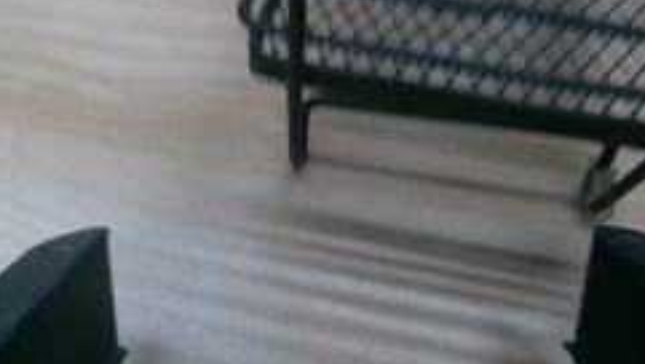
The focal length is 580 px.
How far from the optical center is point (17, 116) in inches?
5.25

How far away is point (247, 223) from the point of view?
120mm

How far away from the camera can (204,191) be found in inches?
4.87

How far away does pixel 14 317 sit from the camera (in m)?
0.063

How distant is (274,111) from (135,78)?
36mm

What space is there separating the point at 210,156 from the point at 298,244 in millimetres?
30

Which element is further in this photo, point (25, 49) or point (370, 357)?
point (25, 49)

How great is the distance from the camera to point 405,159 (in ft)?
0.430

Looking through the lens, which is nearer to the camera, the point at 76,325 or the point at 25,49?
the point at 76,325

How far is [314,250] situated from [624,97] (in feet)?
0.198

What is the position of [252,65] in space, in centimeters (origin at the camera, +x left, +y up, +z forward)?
(1.2, 2.1, 10.4)

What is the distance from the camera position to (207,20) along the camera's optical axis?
0.155 m

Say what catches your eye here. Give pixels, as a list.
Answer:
- black wire caddy (520, 22)

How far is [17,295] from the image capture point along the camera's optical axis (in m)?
0.068

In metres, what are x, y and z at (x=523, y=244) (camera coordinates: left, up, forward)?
(-0.041, -0.013, 0.120)

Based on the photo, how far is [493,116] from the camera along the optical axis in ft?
0.337

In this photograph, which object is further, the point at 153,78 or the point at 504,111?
the point at 153,78

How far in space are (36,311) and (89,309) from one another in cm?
1.3
